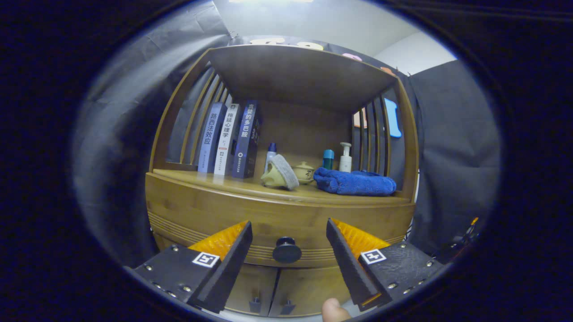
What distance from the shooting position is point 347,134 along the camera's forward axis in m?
0.602

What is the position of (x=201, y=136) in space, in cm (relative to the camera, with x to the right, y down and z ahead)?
(-25.5, -10.1, 36.2)

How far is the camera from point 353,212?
195 mm

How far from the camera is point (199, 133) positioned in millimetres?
346

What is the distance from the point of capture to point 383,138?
0.395 m

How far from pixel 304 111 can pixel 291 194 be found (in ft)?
1.637

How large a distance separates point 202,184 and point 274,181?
125mm

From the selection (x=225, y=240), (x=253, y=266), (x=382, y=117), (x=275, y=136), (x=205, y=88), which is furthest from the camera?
(x=275, y=136)

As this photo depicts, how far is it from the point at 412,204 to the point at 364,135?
356 mm

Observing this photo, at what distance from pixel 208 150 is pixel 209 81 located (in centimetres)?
24.4

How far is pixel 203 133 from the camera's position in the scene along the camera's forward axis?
367 millimetres

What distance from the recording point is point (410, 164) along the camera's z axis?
0.825 feet

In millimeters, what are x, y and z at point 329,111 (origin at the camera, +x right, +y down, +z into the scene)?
(178, -288, 604)

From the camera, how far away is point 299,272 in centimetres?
17.8

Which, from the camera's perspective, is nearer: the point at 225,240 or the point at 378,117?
the point at 225,240

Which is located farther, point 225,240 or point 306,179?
point 306,179

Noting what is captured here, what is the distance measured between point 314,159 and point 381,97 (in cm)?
38.4

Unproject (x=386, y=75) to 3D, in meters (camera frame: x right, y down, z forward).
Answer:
(0.273, -0.298, 0.263)

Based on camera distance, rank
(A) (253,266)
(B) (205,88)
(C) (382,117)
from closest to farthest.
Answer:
(A) (253,266) → (B) (205,88) → (C) (382,117)

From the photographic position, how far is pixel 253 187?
239 mm

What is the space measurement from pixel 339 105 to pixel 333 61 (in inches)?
10.92

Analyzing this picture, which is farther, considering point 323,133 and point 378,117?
point 323,133

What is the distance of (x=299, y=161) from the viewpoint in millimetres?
577
